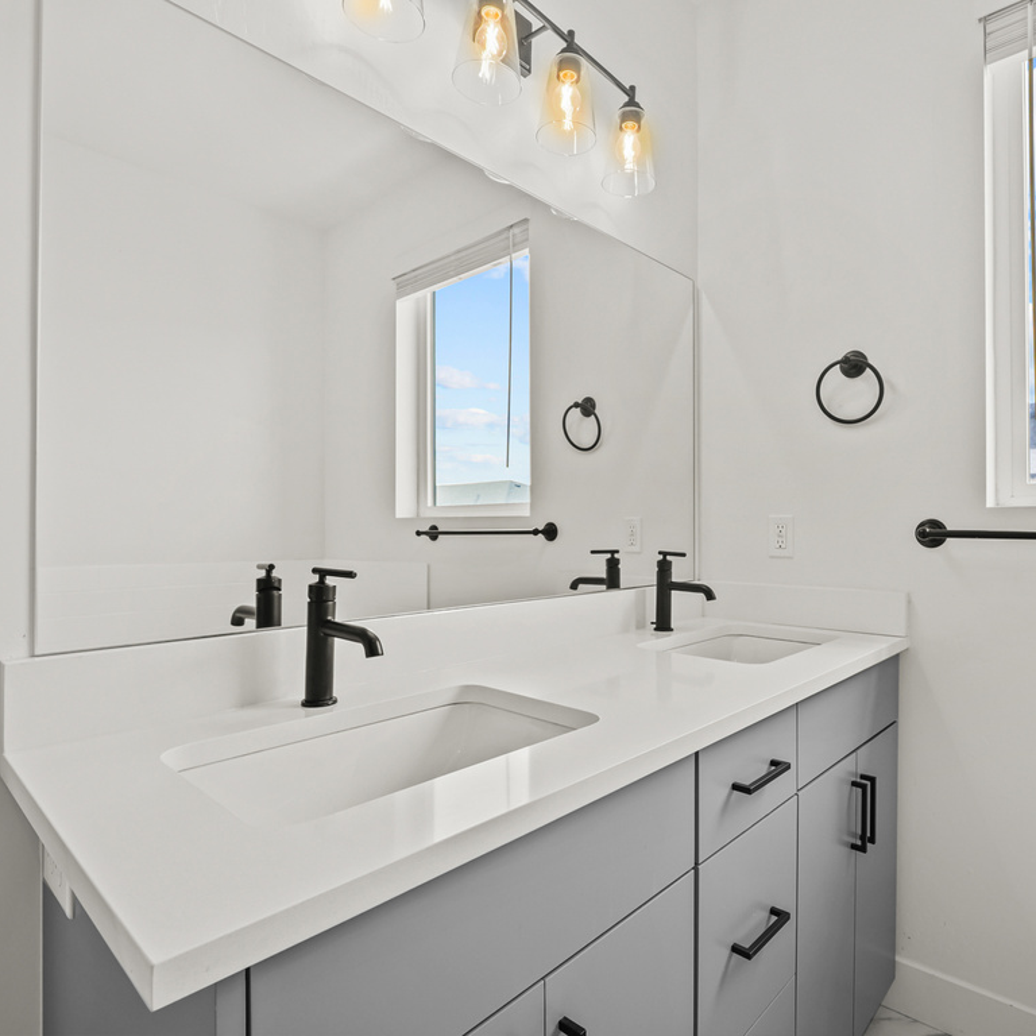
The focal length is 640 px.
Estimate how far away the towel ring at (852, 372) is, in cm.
156.2
